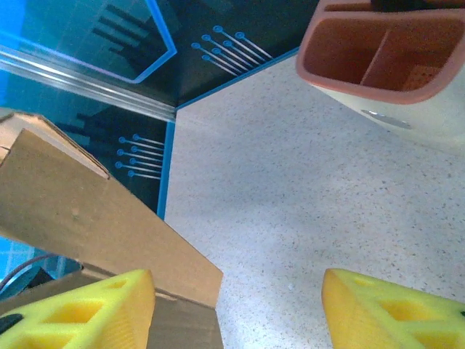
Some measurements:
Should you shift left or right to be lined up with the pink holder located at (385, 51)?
right
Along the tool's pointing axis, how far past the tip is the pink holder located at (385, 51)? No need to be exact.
about 7 inches
